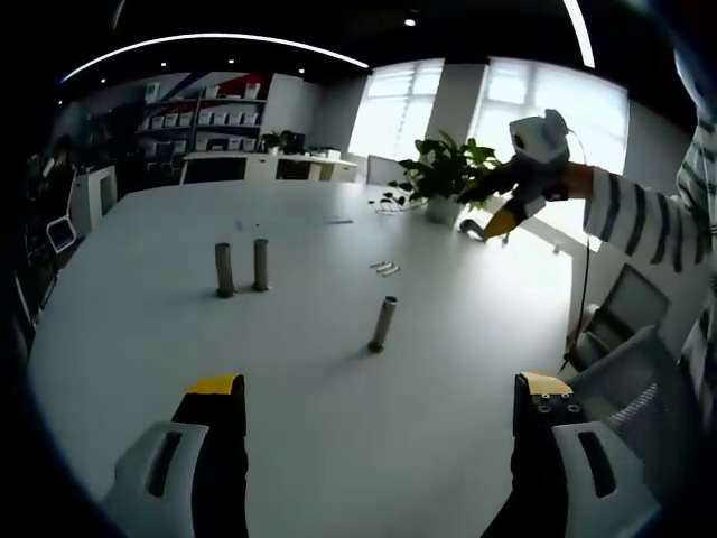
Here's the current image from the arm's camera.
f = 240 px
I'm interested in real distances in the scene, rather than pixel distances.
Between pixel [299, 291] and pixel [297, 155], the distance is 3272 mm.
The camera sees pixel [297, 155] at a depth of 2916 mm.
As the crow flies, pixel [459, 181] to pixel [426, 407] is 760 mm.
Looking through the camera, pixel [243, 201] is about 598 mm away.
